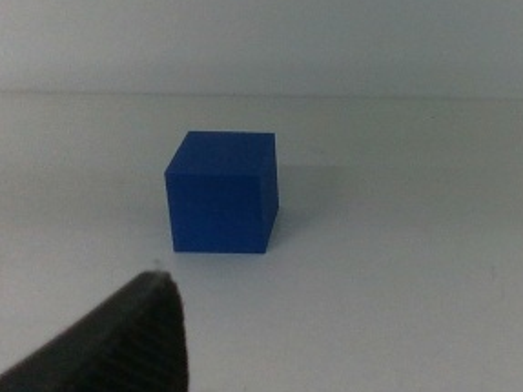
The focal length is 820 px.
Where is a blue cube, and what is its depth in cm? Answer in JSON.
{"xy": [225, 192], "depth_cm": 43.7}
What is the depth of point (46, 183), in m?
0.529
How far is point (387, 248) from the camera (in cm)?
46.6
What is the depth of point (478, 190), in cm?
52.8
